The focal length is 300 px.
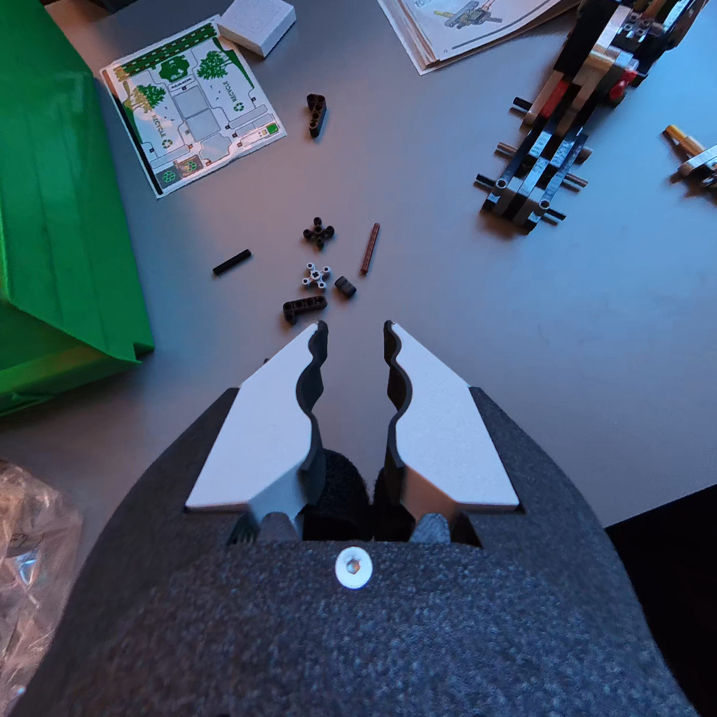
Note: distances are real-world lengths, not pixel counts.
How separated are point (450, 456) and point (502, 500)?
0.014 meters

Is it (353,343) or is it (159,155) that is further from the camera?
(159,155)

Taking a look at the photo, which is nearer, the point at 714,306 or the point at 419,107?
the point at 714,306

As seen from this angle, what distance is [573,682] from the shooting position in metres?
0.039

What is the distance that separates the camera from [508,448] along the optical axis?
75 mm

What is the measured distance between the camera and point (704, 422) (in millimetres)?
195

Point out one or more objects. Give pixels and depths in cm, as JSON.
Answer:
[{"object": "black angled beam", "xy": [303, 305], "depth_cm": 21.5}]

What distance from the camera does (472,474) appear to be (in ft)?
0.227

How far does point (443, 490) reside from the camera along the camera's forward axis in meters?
0.065

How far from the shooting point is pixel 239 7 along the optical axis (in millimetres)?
257

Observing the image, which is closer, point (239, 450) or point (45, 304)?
point (239, 450)

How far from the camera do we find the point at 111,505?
0.678 ft

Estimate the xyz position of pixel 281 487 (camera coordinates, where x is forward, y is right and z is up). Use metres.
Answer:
(0.067, -0.017, -0.029)

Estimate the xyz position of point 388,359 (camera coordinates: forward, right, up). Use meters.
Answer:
(0.131, 0.013, 0.000)

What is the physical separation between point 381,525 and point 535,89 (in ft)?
1.153

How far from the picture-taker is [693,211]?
0.218 metres

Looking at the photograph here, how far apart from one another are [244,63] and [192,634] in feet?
1.227

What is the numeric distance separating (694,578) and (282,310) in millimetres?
322
